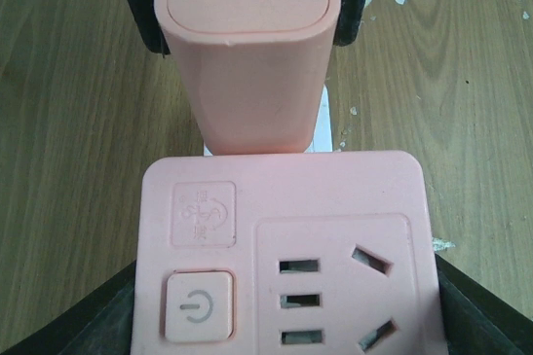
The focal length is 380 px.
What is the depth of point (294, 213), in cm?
7.5
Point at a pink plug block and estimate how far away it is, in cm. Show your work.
Position in the image: (283, 262)
Endpoints: (137, 261), (434, 261)
Size in the image = 434 − 137 = 297 px
Real size ≈ 5.7 cm
Distance = focal length × real size ÷ size in the image = 380 × 5.7 ÷ 297 = 7.3 cm
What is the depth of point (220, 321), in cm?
6.8
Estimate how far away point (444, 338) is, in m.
0.070
